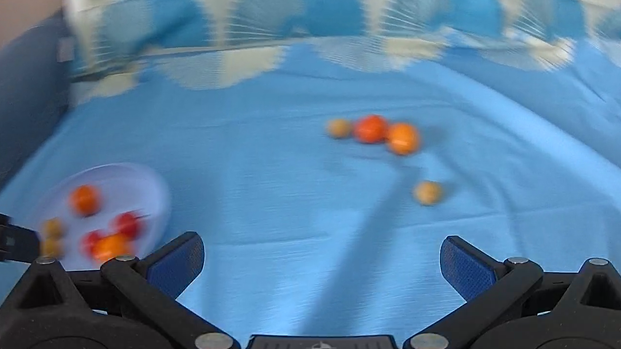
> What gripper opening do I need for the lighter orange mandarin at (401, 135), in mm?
39 millimetres
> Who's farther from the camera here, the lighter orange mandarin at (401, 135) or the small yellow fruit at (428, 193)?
The lighter orange mandarin
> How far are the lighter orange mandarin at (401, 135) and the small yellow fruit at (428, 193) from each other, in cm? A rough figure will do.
9 centimetres
